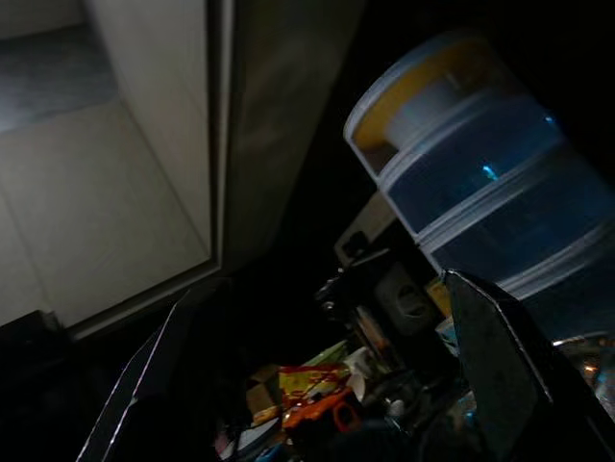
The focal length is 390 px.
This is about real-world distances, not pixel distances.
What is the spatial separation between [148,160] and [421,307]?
1.008 meters

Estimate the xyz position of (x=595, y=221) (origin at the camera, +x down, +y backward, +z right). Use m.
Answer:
(0.001, -0.439, 0.326)

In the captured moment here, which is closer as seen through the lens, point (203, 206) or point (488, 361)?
point (488, 361)

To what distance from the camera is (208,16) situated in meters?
0.517

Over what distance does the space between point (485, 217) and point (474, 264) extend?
0.227 feet

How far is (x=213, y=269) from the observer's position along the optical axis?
53.05 inches

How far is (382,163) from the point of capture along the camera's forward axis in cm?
56.3

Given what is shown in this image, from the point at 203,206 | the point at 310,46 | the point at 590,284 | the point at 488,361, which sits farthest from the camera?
the point at 203,206

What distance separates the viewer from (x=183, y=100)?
30.09 inches

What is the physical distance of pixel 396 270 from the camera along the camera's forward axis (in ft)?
2.575

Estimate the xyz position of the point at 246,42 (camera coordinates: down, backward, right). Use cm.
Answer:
(-25.5, -55.1, -9.1)

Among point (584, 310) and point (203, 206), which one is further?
point (203, 206)

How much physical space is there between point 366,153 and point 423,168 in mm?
105

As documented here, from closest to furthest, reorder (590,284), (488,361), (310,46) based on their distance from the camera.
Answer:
(488,361) < (590,284) < (310,46)

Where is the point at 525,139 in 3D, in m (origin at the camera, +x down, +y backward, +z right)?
(-0.101, -0.472, 0.264)

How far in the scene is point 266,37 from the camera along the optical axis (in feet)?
1.861

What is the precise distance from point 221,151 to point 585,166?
0.592 m

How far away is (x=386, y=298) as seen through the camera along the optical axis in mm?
760

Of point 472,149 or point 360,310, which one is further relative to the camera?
point 360,310

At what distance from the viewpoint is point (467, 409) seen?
0.296 metres

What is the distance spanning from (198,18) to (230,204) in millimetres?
510

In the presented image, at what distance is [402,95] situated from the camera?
1.655 ft

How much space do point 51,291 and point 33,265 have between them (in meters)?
0.103
